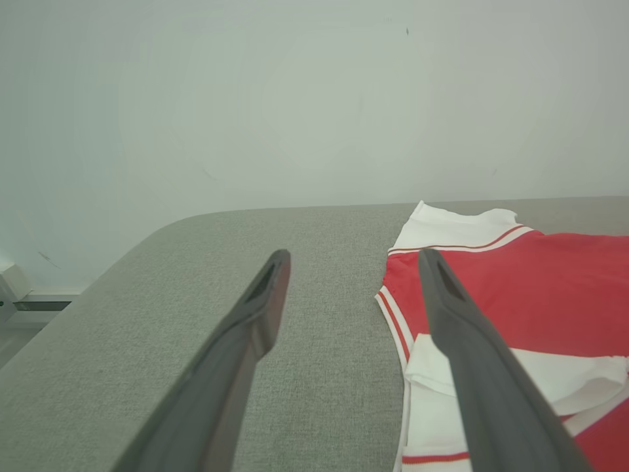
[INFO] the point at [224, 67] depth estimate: 60.8 cm.
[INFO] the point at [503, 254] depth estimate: 31.9 cm.
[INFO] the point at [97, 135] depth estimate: 69.5 cm.
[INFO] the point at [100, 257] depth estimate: 83.8 cm.
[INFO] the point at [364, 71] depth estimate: 57.9 cm.
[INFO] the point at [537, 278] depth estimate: 28.0 cm.
